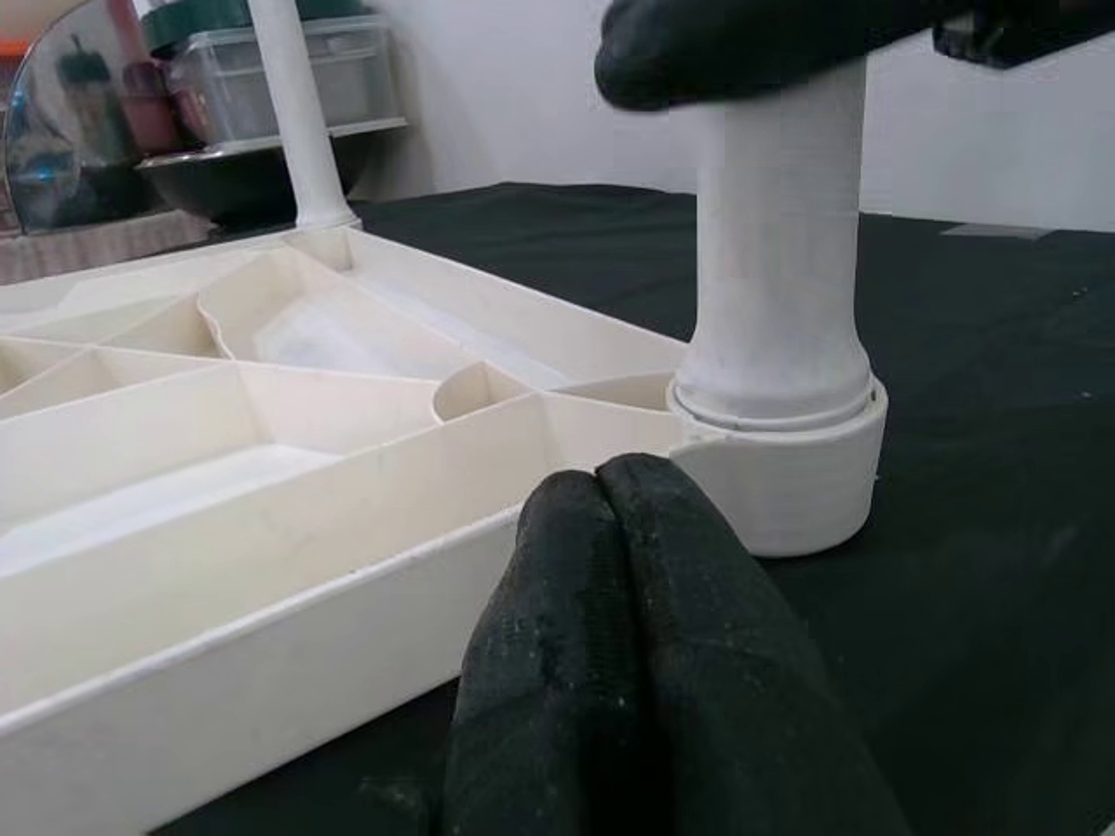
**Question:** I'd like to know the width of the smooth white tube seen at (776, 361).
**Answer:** 1.4 in

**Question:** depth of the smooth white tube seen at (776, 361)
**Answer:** 6.9 in

